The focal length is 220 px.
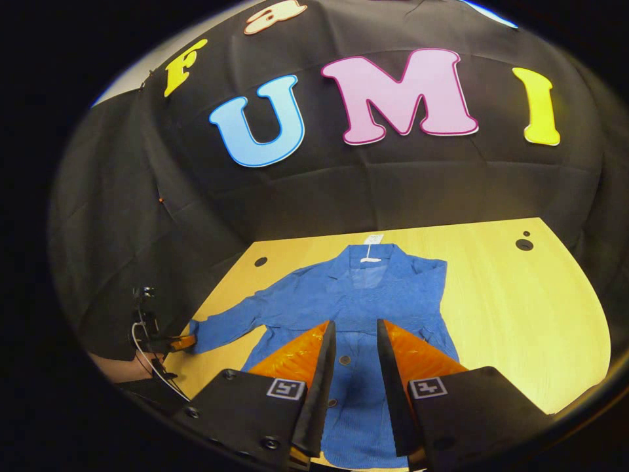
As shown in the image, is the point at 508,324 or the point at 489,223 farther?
the point at 489,223

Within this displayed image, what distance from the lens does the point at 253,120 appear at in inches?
22.03

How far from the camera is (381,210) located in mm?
637

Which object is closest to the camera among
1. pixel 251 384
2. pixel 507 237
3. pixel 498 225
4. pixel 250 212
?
pixel 251 384

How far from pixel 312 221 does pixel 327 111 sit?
42.8 centimetres

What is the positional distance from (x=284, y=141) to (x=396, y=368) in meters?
0.660

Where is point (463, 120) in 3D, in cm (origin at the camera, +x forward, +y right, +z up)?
(35.3, 35.5, 34.1)

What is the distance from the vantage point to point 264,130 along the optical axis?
1.886ft

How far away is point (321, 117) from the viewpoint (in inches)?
19.66

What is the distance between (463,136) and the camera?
383 millimetres

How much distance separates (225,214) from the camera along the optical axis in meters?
0.853

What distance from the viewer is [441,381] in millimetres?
53

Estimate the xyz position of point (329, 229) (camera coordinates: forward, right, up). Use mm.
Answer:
(762, 55, 26)

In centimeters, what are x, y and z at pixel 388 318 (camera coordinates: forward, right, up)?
(35.3, 13.5, -18.0)

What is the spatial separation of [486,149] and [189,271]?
4.138 ft

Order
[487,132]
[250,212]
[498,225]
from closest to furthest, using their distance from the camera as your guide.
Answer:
[487,132], [498,225], [250,212]

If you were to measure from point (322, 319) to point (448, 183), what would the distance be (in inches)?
20.74

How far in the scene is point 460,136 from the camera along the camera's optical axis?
38.6 cm

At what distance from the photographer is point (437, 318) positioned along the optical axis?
1.010 ft

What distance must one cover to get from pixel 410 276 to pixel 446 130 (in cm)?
43.4

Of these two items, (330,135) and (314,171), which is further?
(314,171)

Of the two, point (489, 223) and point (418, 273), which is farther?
point (489, 223)

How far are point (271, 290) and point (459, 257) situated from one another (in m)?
0.524
